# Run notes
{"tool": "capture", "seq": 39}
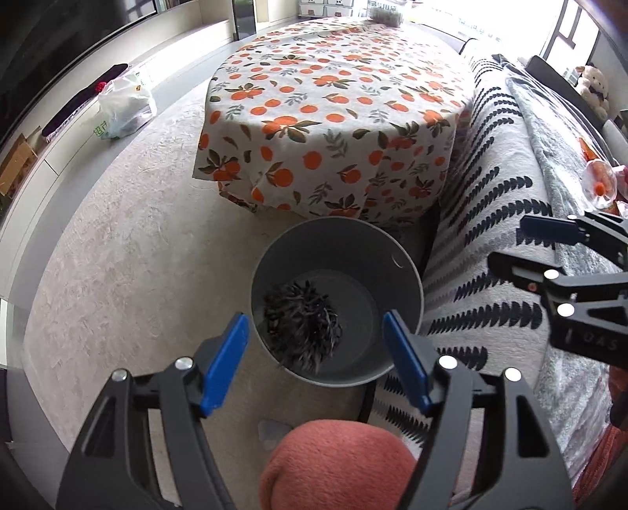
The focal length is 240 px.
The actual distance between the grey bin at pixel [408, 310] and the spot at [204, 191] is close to 0.679 m.
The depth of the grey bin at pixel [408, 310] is 0.323 m.
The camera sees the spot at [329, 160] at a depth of 0.253 m.
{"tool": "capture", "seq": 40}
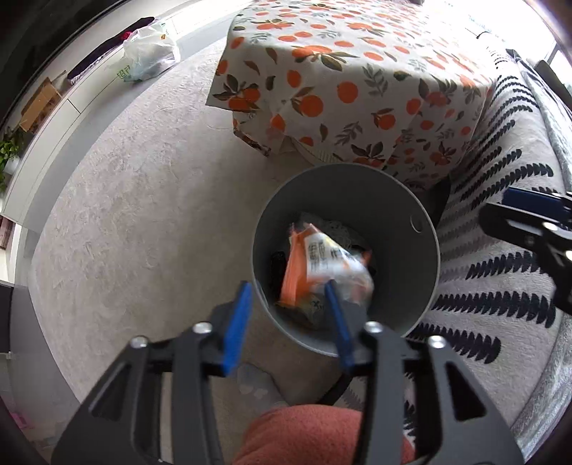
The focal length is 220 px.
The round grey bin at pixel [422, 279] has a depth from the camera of 0.243 m.
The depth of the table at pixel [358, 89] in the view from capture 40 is 0.163 m.
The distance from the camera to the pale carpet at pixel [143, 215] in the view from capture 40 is 0.565 m.
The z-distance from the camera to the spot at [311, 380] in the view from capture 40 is 0.390 m.
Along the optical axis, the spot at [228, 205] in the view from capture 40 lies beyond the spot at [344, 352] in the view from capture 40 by 0.487 m.
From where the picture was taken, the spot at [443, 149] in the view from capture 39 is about 0.319 m away.
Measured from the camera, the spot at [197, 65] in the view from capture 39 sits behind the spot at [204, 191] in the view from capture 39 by 0.498 m.
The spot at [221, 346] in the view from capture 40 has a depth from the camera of 0.070 m.
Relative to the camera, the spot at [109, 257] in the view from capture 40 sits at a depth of 0.533 m.
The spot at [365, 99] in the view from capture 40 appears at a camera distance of 0.171 m.
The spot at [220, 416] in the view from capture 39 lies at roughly 0.452 m from the camera.
